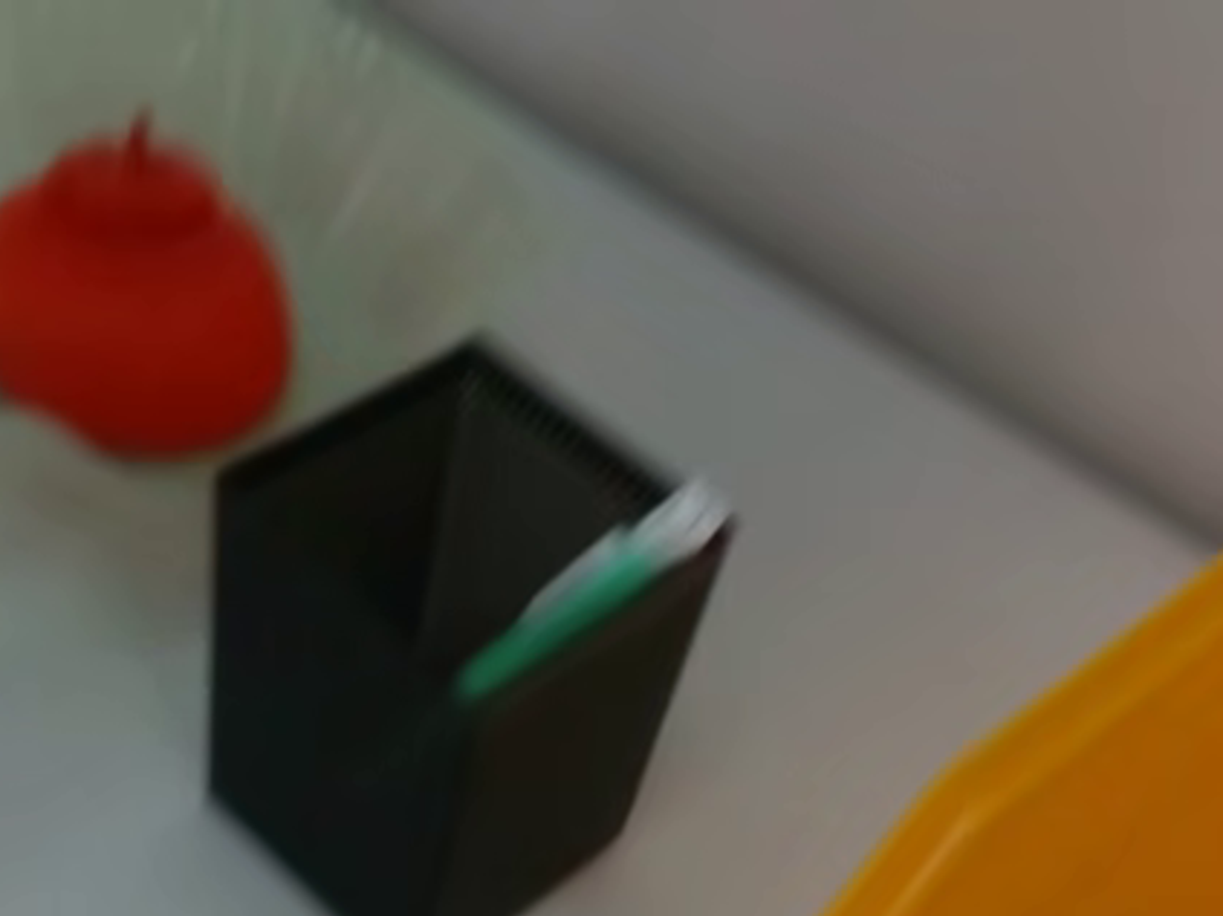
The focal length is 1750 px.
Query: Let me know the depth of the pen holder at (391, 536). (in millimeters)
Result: 380 millimeters, roughly.
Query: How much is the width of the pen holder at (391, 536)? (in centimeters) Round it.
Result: Somewhere near 11 centimeters.
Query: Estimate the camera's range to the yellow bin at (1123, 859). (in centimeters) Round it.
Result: 43 centimeters.
